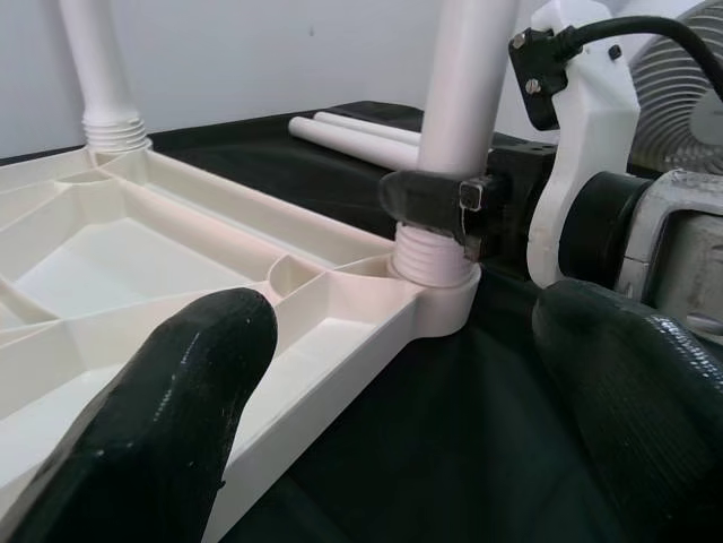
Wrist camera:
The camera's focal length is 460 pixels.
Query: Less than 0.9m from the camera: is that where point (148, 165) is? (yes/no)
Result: yes
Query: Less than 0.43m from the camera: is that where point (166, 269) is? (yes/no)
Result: yes
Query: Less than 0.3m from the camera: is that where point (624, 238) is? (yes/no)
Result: yes
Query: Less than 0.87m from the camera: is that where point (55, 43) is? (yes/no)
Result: yes
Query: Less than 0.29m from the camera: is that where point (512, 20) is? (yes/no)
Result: yes
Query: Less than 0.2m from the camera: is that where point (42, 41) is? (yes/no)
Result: no
